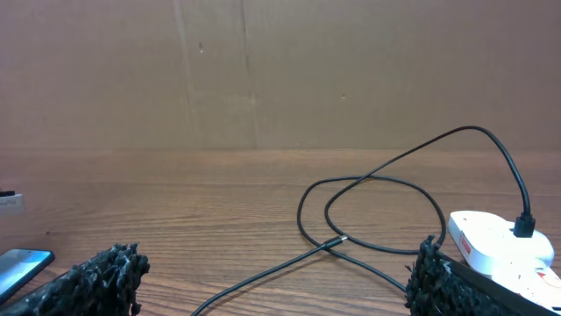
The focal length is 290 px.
Q1. Seen from the camera, is the motion left or right when the hand shifts sideways from where the phone is to where the connector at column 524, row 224 is?
A) right
B) left
A1. A) right

Q2. Which direction, right or left in the image, do you nudge the phone to move it farther from the connector?
A) left
B) right
A2. A) left

